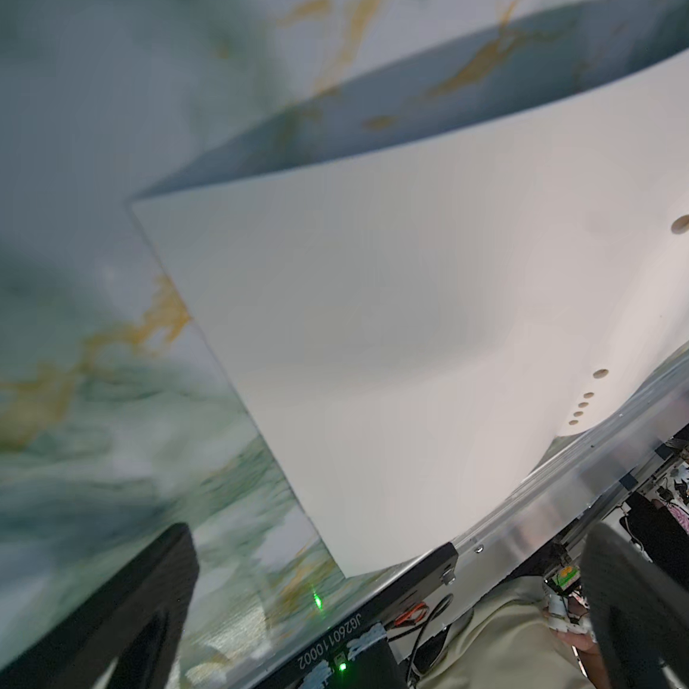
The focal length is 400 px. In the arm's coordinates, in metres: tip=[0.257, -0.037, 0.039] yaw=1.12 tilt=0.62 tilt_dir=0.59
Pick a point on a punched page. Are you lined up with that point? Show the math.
Punched page: at (439, 290)
Spot straight below the gripper: (324, 444)
Gap right in the image ≈ 0.032 m
Gap up in the image ≈ 0.041 m
Image right, in the arm's axes = (cos(yaw), sin(yaw)) = (cos(1.12), sin(1.12)) = (0.436, 0.900)
Image up, in the arm's axes = (-sin(yaw), cos(yaw)) = (-0.900, 0.436)
Move = gap right × image right + gap up × image up = 0.032 × (0.436, 0.900) + 0.041 × (-0.900, 0.436) = (-0.023, 0.047) m
Goal = tip + move = (0.257, -0.037) + (-0.023, 0.047) = (0.234, 0.010) m
Length of the move = √((-0.023)² + 0.047²) = 0.052 m
Lined up (within 0.02 m)? 0.052 ≥ 0.02, so no
